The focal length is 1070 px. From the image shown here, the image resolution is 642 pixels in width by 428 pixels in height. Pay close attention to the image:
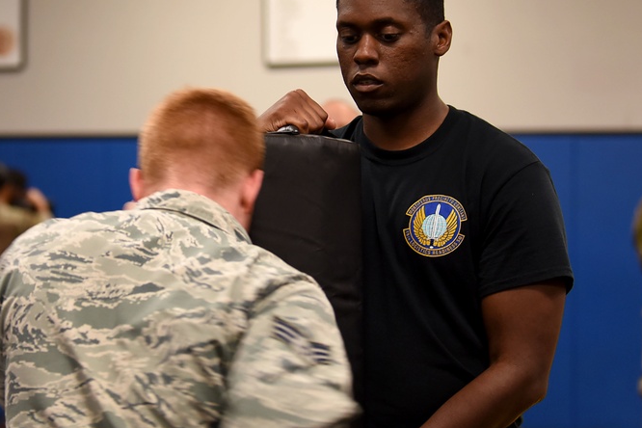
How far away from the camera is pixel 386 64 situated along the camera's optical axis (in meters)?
1.94

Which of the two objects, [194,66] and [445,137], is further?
[194,66]

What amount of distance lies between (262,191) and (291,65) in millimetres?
6989

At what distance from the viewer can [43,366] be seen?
144 cm

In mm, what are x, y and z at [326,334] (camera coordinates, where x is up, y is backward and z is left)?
(-159, -1402, -7)

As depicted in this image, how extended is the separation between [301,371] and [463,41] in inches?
296

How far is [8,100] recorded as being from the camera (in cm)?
914

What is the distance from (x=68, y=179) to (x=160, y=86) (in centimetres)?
111

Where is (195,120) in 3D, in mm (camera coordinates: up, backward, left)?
(136, -1562, 184)

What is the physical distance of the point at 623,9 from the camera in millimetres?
8537

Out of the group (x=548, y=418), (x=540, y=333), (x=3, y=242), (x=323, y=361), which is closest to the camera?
(x=323, y=361)

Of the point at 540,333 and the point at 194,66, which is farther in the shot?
the point at 194,66

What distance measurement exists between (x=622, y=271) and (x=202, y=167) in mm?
7308

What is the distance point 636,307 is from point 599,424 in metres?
0.96

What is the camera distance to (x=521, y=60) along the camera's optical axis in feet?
28.2

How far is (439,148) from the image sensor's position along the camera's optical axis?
1984mm

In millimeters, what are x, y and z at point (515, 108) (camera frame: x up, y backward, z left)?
(837, -8582, -1542)

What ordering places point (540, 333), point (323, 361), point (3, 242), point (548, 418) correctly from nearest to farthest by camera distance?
1. point (323, 361)
2. point (540, 333)
3. point (3, 242)
4. point (548, 418)

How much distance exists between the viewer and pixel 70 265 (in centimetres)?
145

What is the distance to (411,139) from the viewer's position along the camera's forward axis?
6.62ft

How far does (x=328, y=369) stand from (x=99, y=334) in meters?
0.31

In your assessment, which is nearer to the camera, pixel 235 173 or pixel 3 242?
pixel 235 173

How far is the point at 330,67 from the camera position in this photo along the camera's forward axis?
865 centimetres
